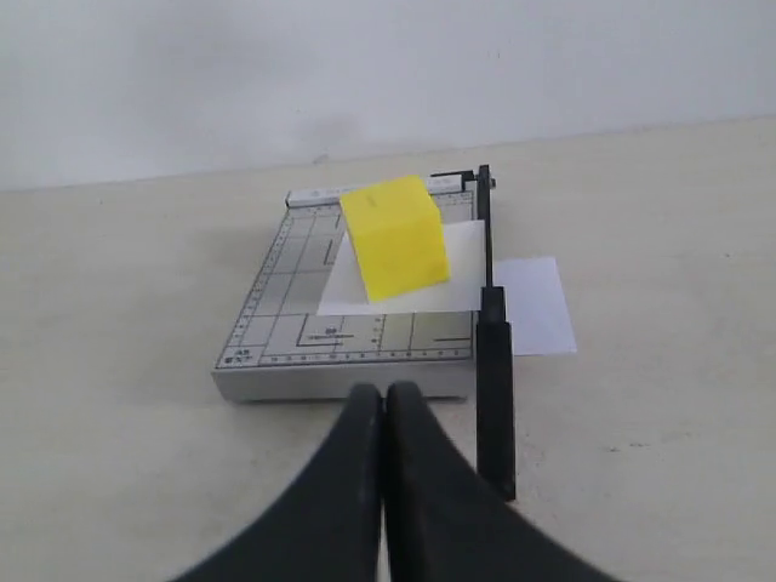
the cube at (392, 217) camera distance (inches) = 16
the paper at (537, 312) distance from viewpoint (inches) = 17
